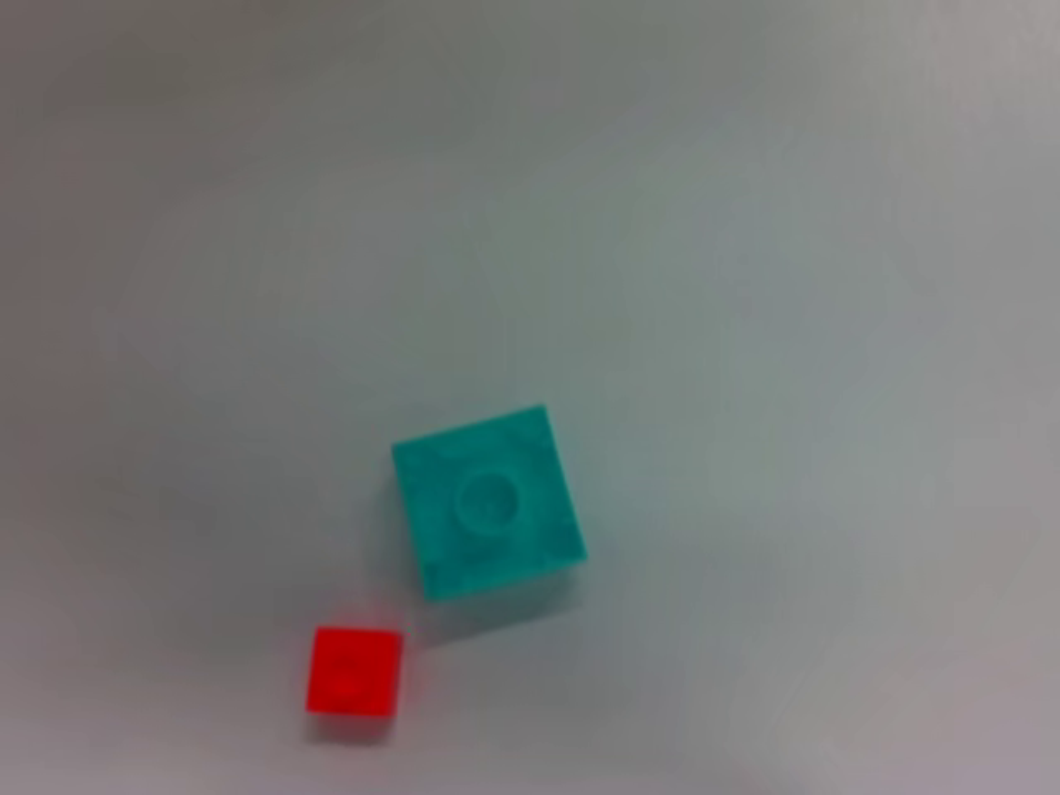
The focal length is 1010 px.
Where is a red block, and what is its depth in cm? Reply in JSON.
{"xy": [355, 669], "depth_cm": 20.0}
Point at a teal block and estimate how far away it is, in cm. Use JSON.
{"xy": [489, 522], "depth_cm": 20.4}
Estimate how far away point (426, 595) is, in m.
0.200
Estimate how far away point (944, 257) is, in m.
0.221
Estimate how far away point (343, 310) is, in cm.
22.3
